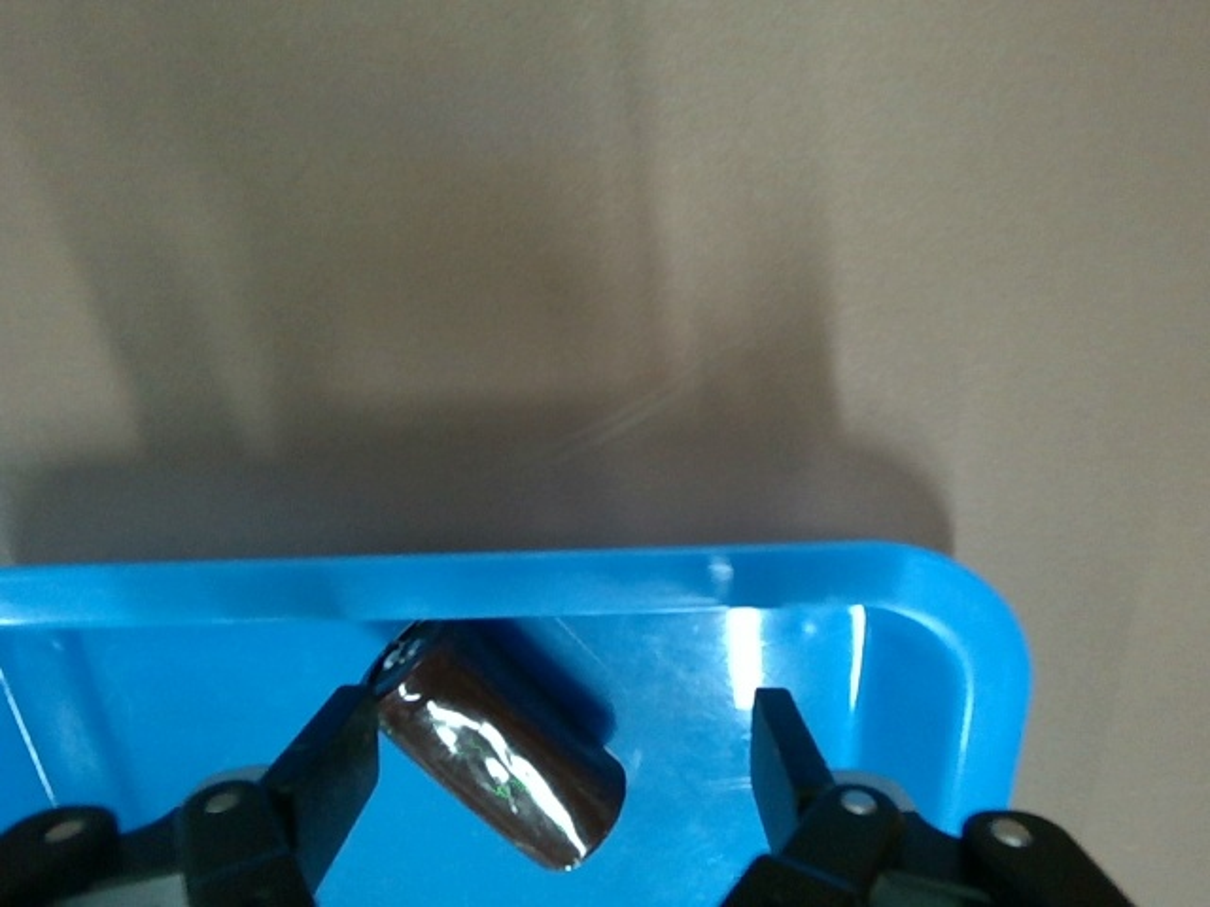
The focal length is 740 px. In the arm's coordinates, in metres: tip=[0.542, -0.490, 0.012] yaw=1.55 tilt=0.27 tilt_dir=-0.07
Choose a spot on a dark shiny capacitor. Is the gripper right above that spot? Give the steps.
Dark shiny capacitor: at (501, 766)
Where the gripper would land: (565, 738)
Gap right in the image ≈ -0.014 m
Gap up in the image ≈ -0.001 m
Image right, in the arm's axes = (cos(yaw), sin(yaw)) = (cos(1.55), sin(1.55)) = (0.021, 1.000)
Image up, in the arm's axes = (-sin(yaw), cos(yaw)) = (-1.000, 0.021)
Move = gap right * image right + gap up * image up = -0.014 * (0.021, 1.000) + (-0.001) * (-1.000, 0.021) = (0.001, -0.014) m
New position = tip + move = (0.542, -0.490) + (0.001, -0.014) = (0.543, -0.504) m
Distance to move = sqrt(0.001^2 + (-0.014)^2) = 0.014 m
Lined up (within 0.02 m)? 0.014 < 0.02, so yes
